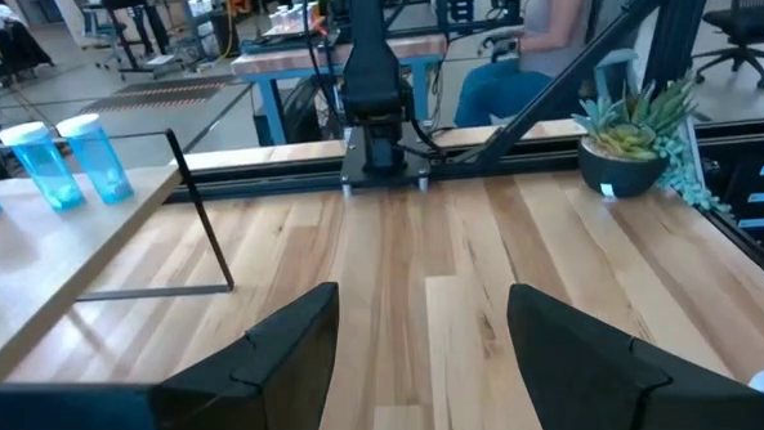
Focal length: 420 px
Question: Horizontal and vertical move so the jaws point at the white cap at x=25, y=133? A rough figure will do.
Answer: left: 0.27 m, up: 0.02 m

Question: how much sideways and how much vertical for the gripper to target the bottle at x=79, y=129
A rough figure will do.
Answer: left: 0.23 m, up: 0.02 m

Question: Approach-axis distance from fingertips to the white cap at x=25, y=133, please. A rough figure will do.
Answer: 0.19 m

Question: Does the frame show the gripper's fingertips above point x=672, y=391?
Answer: yes

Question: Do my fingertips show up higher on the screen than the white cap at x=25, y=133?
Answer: no

